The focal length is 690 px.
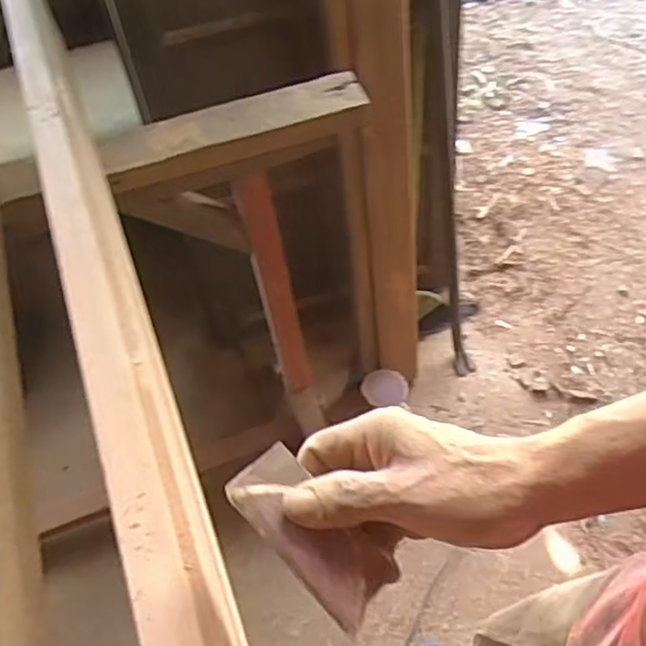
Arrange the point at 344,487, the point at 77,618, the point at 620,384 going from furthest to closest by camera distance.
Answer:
the point at 620,384 → the point at 77,618 → the point at 344,487

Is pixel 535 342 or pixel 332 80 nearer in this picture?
pixel 332 80

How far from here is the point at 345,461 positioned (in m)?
0.381

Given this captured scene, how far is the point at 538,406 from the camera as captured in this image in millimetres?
1536

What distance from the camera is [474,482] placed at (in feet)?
1.105

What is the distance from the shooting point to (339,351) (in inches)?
63.42

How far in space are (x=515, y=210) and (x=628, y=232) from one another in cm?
29.9

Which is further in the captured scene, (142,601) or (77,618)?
(77,618)

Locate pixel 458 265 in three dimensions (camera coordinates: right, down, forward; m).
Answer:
(0.359, -0.151, 1.815)

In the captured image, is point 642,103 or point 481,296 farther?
point 642,103

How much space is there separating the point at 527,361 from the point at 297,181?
0.702 m

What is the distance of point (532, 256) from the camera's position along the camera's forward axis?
1.809 meters

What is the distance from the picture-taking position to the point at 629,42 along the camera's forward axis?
2450 millimetres

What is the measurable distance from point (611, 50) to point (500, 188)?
869 mm

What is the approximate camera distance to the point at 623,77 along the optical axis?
231.3 centimetres

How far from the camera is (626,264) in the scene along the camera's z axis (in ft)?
5.766

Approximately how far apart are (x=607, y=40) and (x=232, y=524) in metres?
2.141

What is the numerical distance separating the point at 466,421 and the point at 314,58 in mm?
841

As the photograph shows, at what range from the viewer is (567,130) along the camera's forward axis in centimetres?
215.1

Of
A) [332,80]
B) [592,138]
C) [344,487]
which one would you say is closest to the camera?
[344,487]

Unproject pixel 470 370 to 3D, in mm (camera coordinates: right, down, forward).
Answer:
(349, 111, 1622)

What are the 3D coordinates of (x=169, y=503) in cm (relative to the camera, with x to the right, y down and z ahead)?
(-9.3, 11.0, 41.6)

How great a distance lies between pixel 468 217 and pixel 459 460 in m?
1.671
